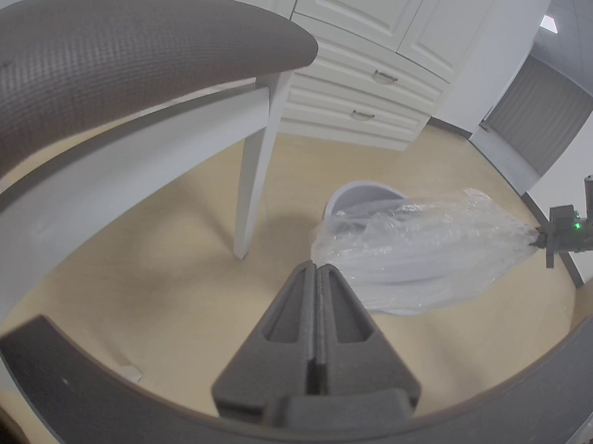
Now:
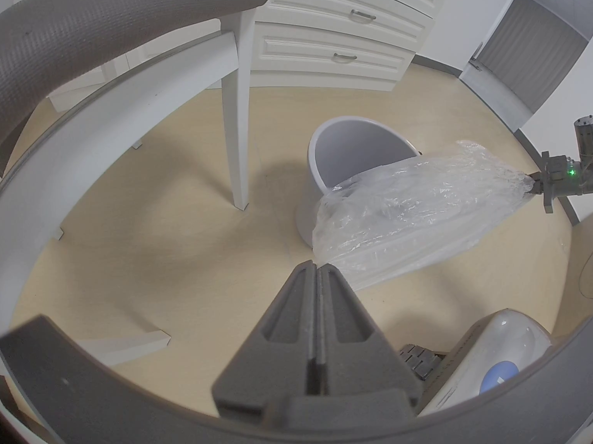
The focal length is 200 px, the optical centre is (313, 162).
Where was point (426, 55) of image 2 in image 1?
[440, 117]
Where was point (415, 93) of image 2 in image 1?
[427, 154]
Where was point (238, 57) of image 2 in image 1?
[269, 114]
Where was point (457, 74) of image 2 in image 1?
[467, 136]
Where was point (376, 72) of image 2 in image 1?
[391, 132]
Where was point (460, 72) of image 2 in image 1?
[470, 134]
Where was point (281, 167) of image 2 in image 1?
[287, 219]
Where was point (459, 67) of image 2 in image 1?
[470, 130]
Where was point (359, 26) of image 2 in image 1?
[380, 86]
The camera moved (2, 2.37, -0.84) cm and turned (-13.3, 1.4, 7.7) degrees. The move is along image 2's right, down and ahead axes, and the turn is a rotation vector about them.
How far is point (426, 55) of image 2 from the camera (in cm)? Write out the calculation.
Same point in image 1: (440, 117)
Lens distortion: too large to triangulate
Depth ≈ 155.2 cm
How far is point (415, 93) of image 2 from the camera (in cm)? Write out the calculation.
Same point in image 1: (427, 154)
Lens distortion: too large to triangulate
Depth ≈ 115.8 cm
